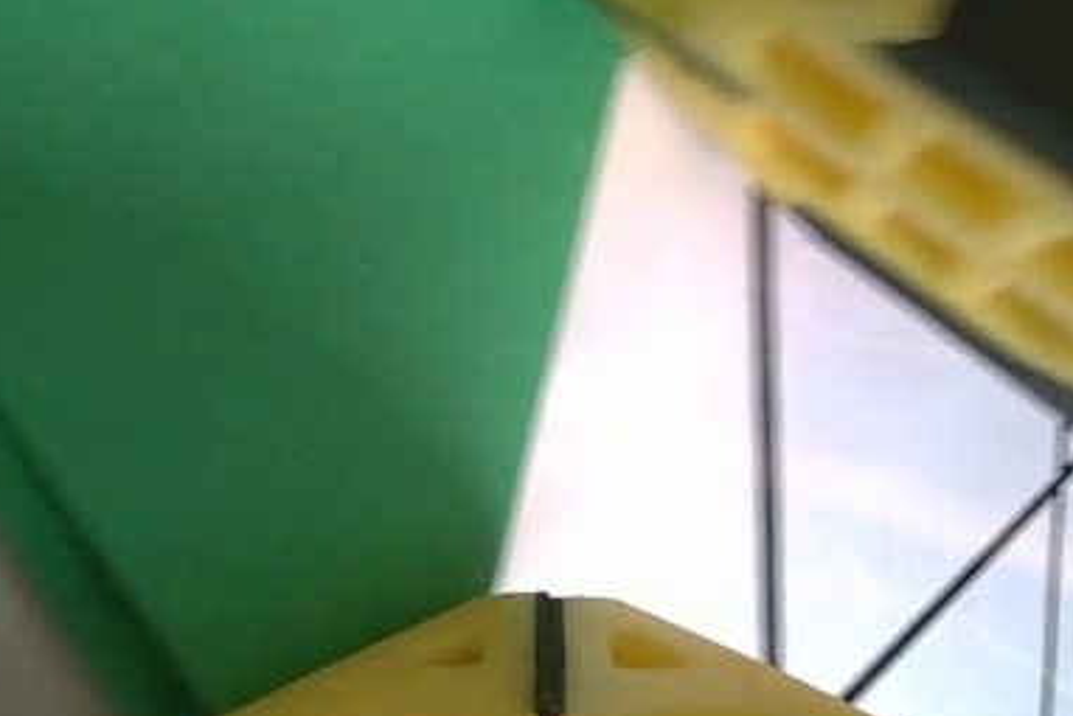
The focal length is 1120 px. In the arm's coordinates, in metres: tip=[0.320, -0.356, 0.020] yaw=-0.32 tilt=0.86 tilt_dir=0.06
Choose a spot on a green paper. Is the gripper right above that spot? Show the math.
Green paper: at (223, 150)
Going straight down, the gripper lands at: (466, 611)
Offset right in the picture ≈ -0.023 m
Offset up in the picture ≈ 0.044 m
Picture right, in the arm's axes = (cos(yaw), sin(yaw)) = (cos(-0.32), sin(-0.32)) = (0.949, -0.315)
Picture up, in the arm's axes = (-sin(yaw), cos(yaw)) = (0.315, 0.949)
Move = offset right · picture right + offset up · picture up = -0.023 · (0.949, -0.315) + 0.044 · (0.315, 0.949) = (-0.008, 0.049) m
New position = tip + move = (0.320, -0.356) + (-0.008, 0.049) = (0.312, -0.307) m
Length of the move = √((-0.008)² + 0.049²) = 0.050 m
Lined up (within 0.02 m)? 0.050 ≥ 0.02, so no
